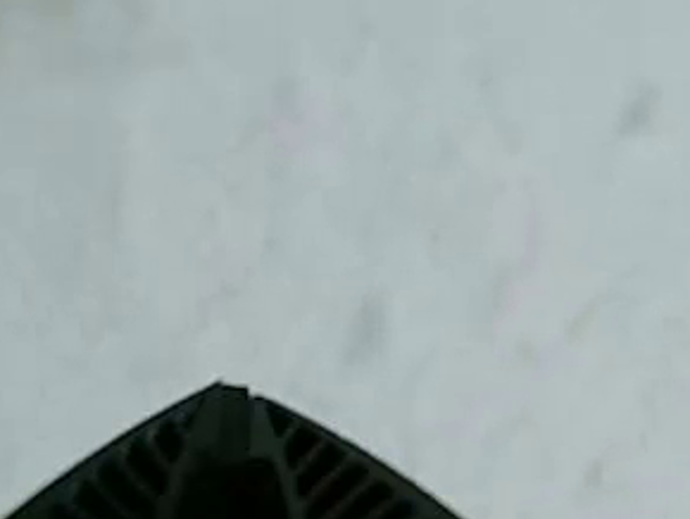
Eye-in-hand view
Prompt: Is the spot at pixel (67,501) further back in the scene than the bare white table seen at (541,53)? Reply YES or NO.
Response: NO

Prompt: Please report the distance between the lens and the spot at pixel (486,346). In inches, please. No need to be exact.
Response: 8 inches or so.

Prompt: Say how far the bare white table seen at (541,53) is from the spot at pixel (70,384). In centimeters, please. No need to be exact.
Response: 10 centimeters

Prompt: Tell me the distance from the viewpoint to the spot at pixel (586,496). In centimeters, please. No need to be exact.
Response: The camera is 21 centimeters from the spot at pixel (586,496).

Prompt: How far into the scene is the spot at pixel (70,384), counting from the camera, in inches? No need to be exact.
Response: About 7 inches from the camera.

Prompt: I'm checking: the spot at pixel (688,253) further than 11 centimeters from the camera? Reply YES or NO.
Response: YES

